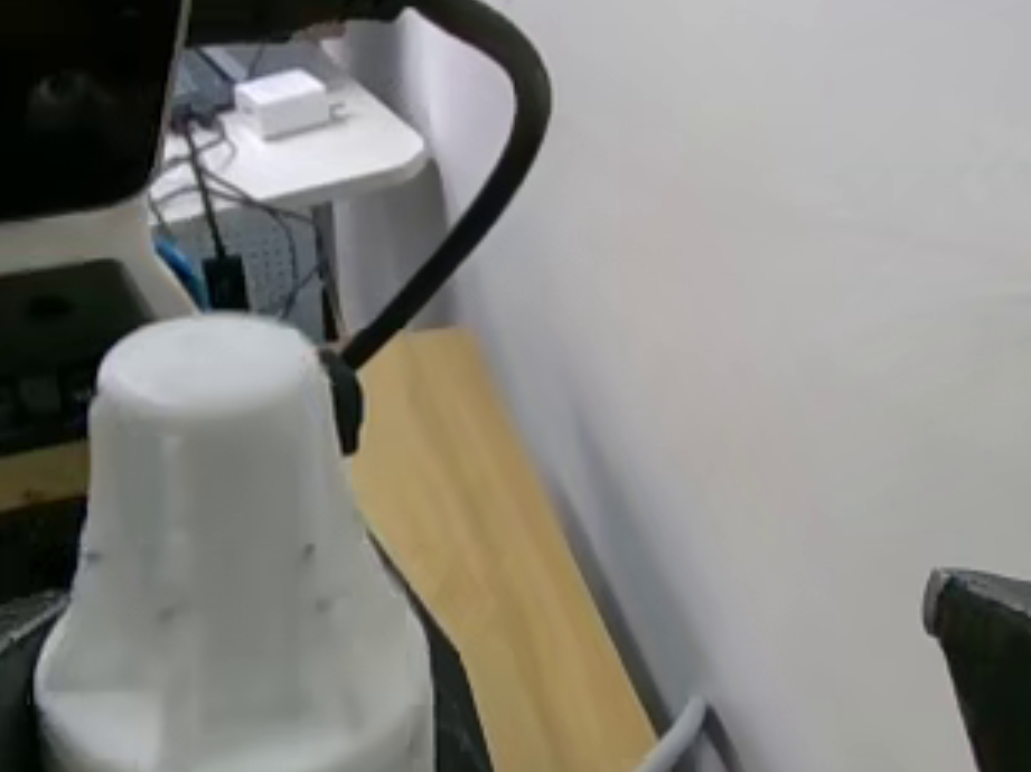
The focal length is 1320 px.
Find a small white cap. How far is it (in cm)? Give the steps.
Pixel: (230, 683)
Endpoints: (34, 686), (416, 630)
Size in the image = sqrt((416 - 34)^2 + (686 - 630)^2) = 386 px
Physical size ≈ 2.5 cm
Depth = focal length * physical size / size in the image = 1320 * 2.5 / 386 = 8.5 cm
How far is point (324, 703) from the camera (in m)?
0.082
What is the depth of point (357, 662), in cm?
8.3
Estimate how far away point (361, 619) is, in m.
0.084
